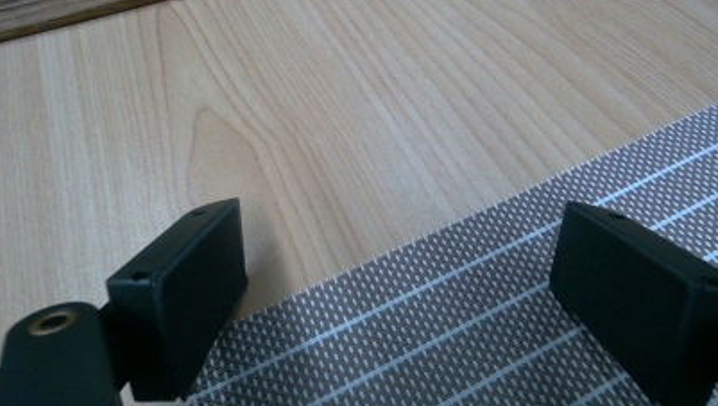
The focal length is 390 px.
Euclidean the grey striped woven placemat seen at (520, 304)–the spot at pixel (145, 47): 0.153 m
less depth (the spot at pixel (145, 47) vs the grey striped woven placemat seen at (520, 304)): The grey striped woven placemat seen at (520, 304)
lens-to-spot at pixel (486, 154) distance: 0.121 m
